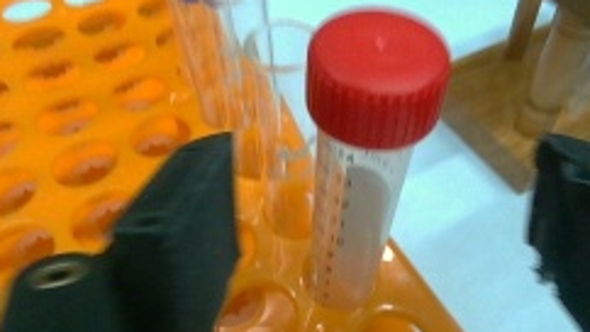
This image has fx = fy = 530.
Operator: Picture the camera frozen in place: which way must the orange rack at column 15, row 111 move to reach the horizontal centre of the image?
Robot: right
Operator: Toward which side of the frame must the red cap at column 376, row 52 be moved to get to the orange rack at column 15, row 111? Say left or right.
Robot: left
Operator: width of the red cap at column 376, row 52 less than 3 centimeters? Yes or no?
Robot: yes
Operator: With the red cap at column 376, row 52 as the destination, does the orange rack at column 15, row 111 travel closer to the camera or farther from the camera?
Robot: closer
